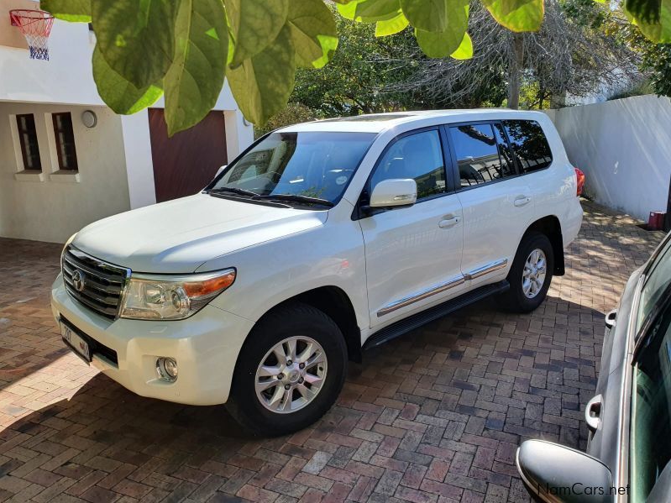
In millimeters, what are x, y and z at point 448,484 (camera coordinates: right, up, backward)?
(607, -1259, -3013)

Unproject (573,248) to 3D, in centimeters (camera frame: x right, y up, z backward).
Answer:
(365, 4, -858)

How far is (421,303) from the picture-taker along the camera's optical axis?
13.8 feet

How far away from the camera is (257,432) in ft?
11.0

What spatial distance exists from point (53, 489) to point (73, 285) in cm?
125

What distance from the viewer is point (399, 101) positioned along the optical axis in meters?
17.5

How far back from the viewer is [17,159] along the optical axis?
9.81m

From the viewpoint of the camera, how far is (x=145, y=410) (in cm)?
392

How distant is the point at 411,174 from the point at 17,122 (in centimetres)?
837

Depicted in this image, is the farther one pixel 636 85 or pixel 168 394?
pixel 636 85

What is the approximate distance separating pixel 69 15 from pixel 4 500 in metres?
3.17

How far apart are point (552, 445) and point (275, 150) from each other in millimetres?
3408

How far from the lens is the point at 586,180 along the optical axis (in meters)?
14.1

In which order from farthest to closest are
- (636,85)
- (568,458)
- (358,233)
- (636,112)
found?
(636,85) > (636,112) > (358,233) > (568,458)

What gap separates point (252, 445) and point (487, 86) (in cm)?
1442

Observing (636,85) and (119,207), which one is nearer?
(119,207)

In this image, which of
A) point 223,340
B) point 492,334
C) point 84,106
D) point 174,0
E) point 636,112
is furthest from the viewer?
point 636,112

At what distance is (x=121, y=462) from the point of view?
10.8ft

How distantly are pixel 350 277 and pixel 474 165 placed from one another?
1815 millimetres

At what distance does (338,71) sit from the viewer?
19011mm

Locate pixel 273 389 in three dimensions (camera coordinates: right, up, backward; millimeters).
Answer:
(-383, -848, -3440)

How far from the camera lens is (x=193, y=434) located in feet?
11.8

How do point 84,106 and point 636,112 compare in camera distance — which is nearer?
point 84,106
